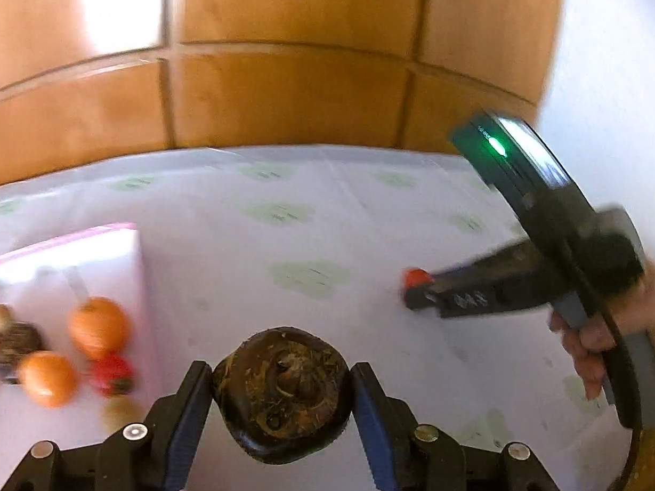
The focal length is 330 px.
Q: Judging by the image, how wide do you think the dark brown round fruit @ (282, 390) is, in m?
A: 0.046m
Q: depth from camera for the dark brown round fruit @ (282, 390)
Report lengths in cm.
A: 9.9cm
